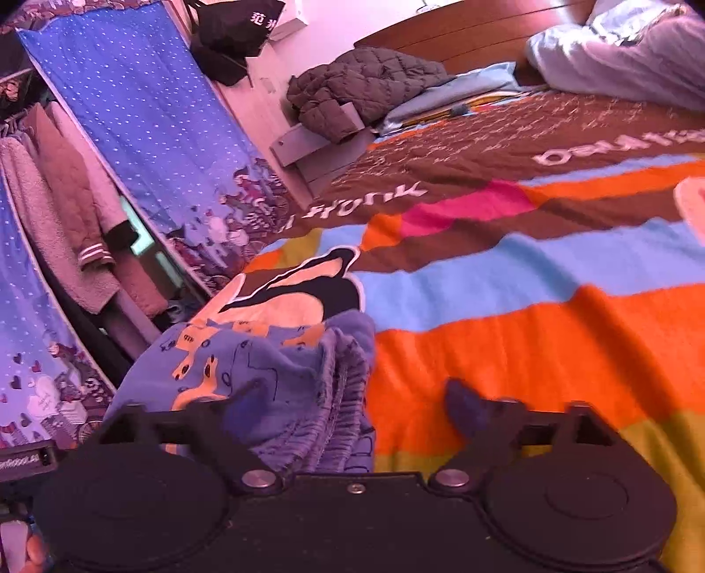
est. distance pixel column 609, row 194 to pixel column 135, row 283 (millimeters): 1031
the quilted jacket located at column 361, row 92 or pixel column 400, row 465 farther away: quilted jacket located at column 361, row 92
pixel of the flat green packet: flat green packet not visible
gathered elastic waistband position in the image: column 343, row 396
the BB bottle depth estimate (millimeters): no BB bottle in this image
viewer distance to pixel column 291, row 46 (millimeters): 1514
grey nightstand visible: yes
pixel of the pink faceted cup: pink faceted cup not found
